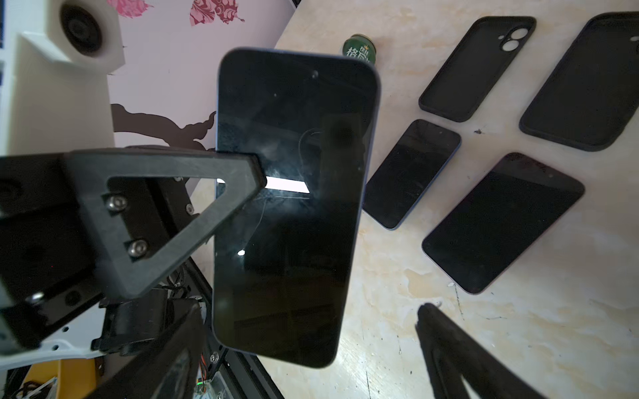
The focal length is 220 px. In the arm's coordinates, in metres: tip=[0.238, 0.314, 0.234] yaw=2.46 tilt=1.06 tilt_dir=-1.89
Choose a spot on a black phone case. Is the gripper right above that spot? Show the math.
Black phone case: at (473, 68)
Where the gripper would land: (331, 316)
Error right in the image ≈ 0.147 m
Error up in the image ≈ 0.281 m
Image right, in the arm's axes = (cos(yaw), sin(yaw)) = (cos(2.46), sin(2.46)) = (-0.777, 0.630)
Image up, in the arm's axes = (-sin(yaw), cos(yaw)) = (-0.630, -0.777)
Move = error right × image right + error up × image up = 0.147 × (-0.777, 0.630) + 0.281 × (-0.630, -0.777) = (-0.291, -0.126) m
Target = tip + move = (0.238, 0.314) + (-0.291, -0.126) = (-0.053, 0.188) m
Length of the move = √((-0.291)² + (-0.126)²) = 0.317 m
Lined up (within 0.02 m)? 0.317 ≥ 0.02, so no
